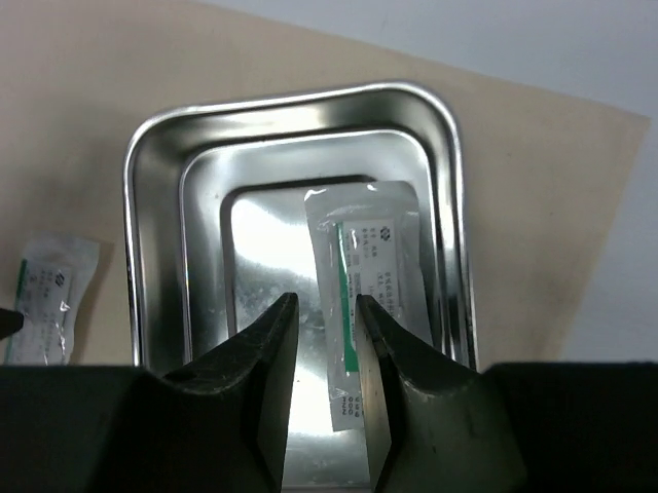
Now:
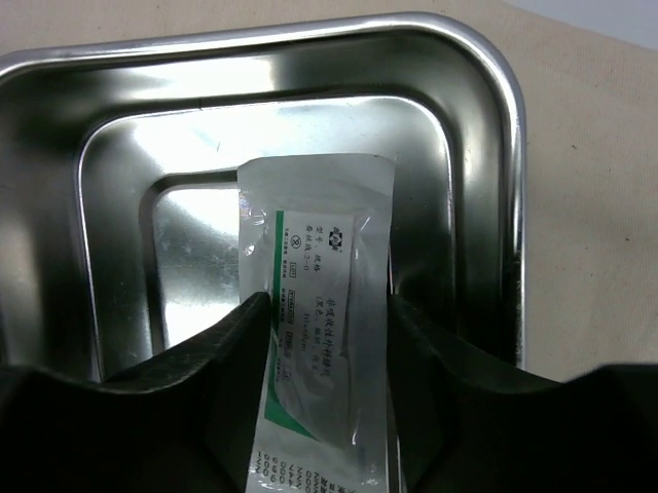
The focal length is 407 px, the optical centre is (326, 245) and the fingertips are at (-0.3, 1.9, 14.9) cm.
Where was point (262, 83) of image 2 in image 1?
[305, 124]
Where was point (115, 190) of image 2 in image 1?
[204, 199]
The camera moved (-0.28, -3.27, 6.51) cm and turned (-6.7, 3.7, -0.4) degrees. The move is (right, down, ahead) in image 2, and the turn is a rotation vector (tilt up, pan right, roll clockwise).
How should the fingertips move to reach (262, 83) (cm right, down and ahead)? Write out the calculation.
Match in image 1: (305, 124)
Lens distortion: small
With the camera's turn undone = (305, 124) rotated by (6.7, -3.7, 0.4) degrees = (278, 69)
Shift in x = 278 - 262 = 16 px
Pixels from centre = 278 - 326 = -48 px
Depth = (focal length * move right - pixels from centre * move ahead) / shift = (407 * (-0.28) - (-48) * 6.51) / 16 = (-113.96 - (-312.48)) / 16 = 198.52 / 16 = 12.4 cm
Right of the camera = (x - centre x) * depth / focal length = (262 - 326) * 12.4 / 407 = -1.9 cm
Down from the camera = (y - centre y) * depth / focal length = (83 - 245) * 12.4 / 407 = -4.9 cm
From the fingertips = (right, down, depth) - fingertips = (-1.9, -4.9, 12.4) - (-0.3, 1.9, 14.9) = (-1.6, -6.8, -2.5) cm
Is that point where the fingertips would close? no
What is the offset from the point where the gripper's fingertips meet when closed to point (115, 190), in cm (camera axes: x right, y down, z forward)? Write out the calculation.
Match in image 1: (204, 199)
Lens distortion: small
With the camera's turn undone = (204, 199) rotated by (6.7, -3.7, 0.4) degrees = (172, 147)
Shift in x = 172 - 115 = 57 px
Pixels from centre = 172 - 326 = -154 px
Depth = (focal length * move right - pixels from centre * move ahead) / shift = (407 * (-0.28) - (-154) * 6.51) / 57 = (-113.96 - (-1002.54)) / 57 = 888.58 / 57 = 15.6 cm
Right of the camera = (x - centre x) * depth / focal length = (115 - 326) * 15.6 / 407 = -8.1 cm
Down from the camera = (y - centre y) * depth / focal length = (190 - 245) * 15.6 / 407 = -2.1 cm
From the fingertips = (right, down, depth) - fingertips = (-8.1, -2.1, 15.6) - (-0.3, 1.9, 14.9) = (-7.8, -4.0, 0.7) cm
Is that point where the fingertips would close? no
